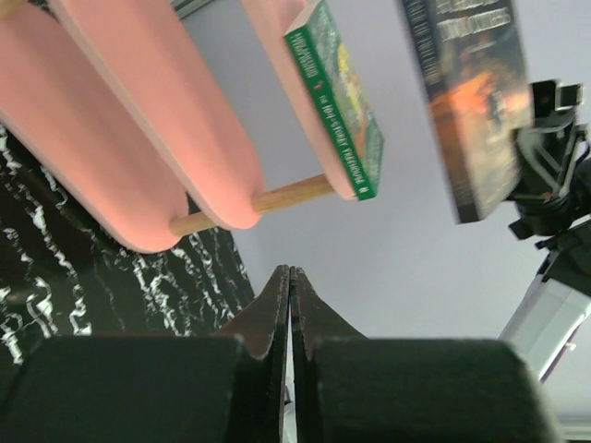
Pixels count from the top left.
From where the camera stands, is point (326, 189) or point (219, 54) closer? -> Comparing how far point (326, 189) and point (219, 54) are from the camera, the nearer is point (326, 189).
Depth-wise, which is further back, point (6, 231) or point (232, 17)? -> Of point (6, 231) and point (232, 17), the more remote from the camera is point (232, 17).
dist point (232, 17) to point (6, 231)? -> Point (232, 17) and point (6, 231) are 0.547 m apart.
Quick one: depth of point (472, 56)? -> The z-distance from the camera to point (472, 56) is 0.277 m.
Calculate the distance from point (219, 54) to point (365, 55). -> As the crow flies, point (219, 54) to point (365, 55) is 0.297 m.
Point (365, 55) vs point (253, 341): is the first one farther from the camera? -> yep
